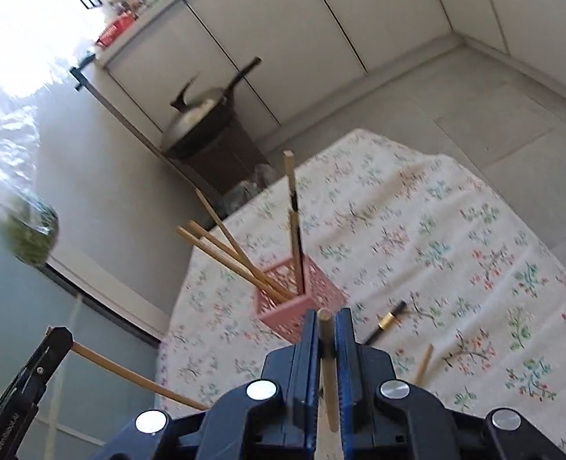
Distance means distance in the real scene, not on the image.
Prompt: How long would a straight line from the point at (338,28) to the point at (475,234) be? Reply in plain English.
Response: About 41.5 in, straight-line.

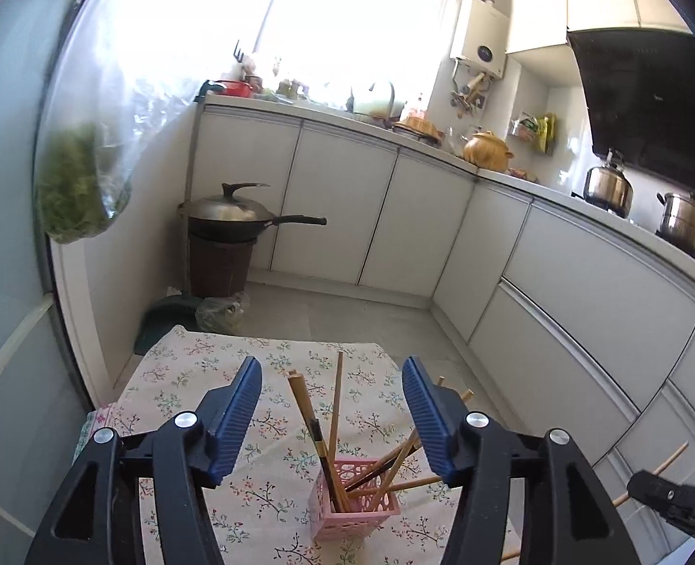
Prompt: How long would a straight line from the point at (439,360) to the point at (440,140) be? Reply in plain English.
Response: About 41.0 in, straight-line.

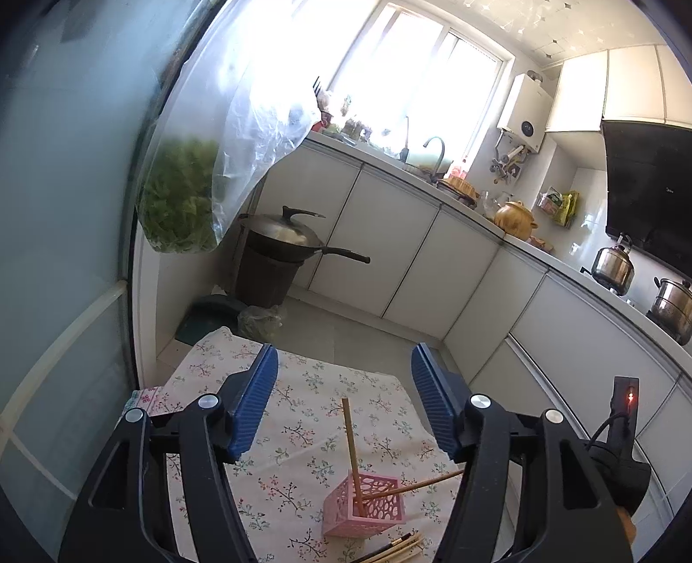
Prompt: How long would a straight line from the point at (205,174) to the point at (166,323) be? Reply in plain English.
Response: About 27.1 in, straight-line.

